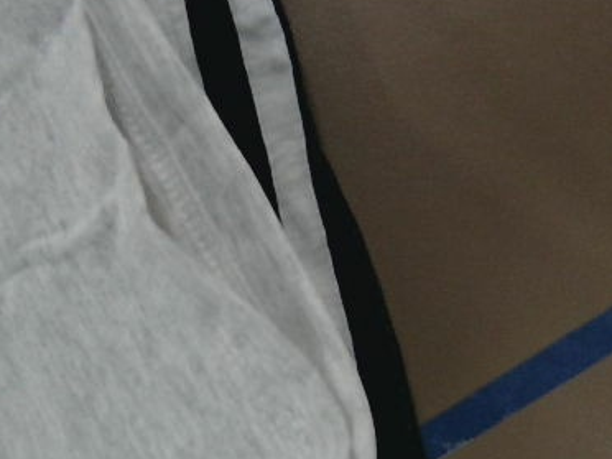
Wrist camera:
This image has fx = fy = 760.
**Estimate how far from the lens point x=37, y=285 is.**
It's about 198 mm away.

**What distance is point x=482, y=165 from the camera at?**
Somewhere near 193 mm.

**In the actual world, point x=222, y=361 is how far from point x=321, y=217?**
That's roughly 44 mm.

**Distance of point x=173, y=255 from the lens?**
It's roughly 193 mm from the lens.

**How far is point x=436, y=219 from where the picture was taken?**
Roughly 194 mm.

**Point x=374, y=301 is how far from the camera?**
195 mm, roughly.

